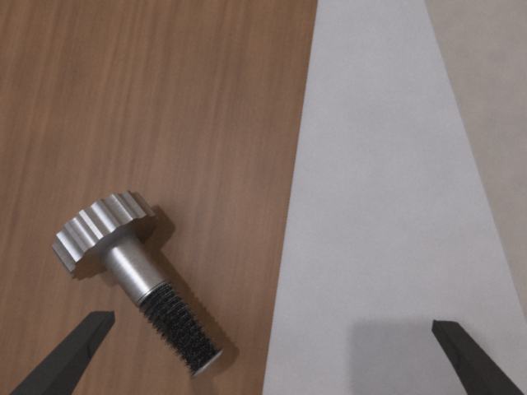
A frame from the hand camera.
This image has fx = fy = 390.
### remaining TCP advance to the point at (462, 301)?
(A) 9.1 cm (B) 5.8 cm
B

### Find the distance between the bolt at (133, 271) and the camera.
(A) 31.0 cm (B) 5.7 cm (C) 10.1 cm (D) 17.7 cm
D

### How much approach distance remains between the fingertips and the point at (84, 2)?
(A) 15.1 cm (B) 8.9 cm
A

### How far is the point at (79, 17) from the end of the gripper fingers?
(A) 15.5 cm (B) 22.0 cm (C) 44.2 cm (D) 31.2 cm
B

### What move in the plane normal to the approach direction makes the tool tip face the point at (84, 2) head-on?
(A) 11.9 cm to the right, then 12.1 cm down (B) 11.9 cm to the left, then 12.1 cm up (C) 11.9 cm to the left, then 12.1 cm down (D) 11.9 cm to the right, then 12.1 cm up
B

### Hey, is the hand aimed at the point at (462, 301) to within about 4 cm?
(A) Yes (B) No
B

